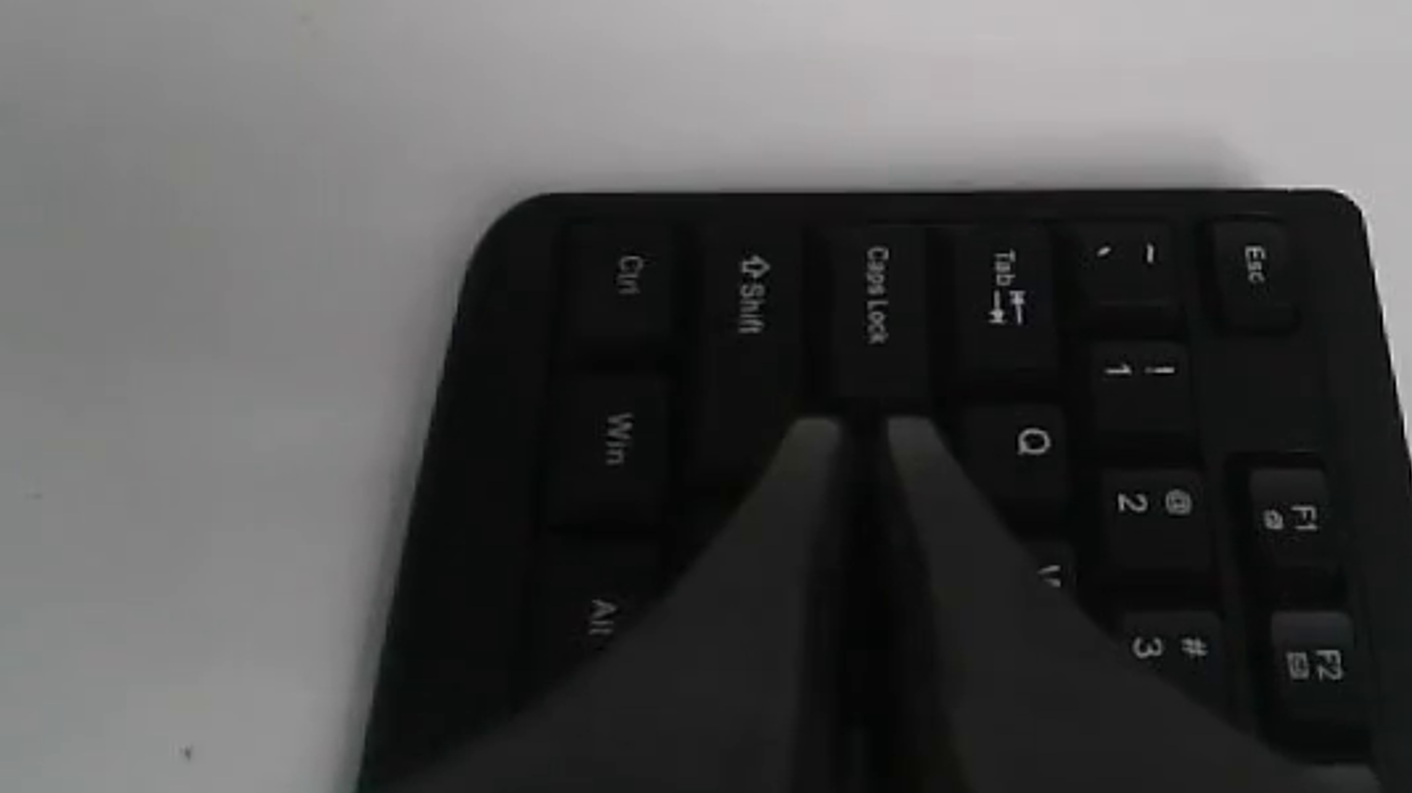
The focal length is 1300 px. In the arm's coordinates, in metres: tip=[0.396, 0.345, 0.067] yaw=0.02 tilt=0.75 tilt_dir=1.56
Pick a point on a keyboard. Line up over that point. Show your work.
Keyboard: pixel (1154, 374)
Spot straight below the gripper: (827, 648)
Offset right in the picture ≈ 0.047 m
Offset up in the picture ≈ 0.038 m
Picture right, in the arm's axes = (cos(yaw), sin(yaw)) = (cos(0.02), sin(0.02)) = (1.000, 0.020)
Picture up, in the arm's axes = (-sin(yaw), cos(yaw)) = (-0.020, 1.000)
Move = offset right × picture right + offset up × picture up = 0.047 × (1.000, 0.020) + 0.038 × (-0.020, 1.000) = (0.046, 0.039) m
Goal = tip + move = (0.396, 0.345) + (0.046, 0.039) = (0.442, 0.384) m
Distance to move = √(0.046² + 0.039²) = 0.060 m
Lined up to begin with (within 0.02 m)? 0.060 ≥ 0.02, so no
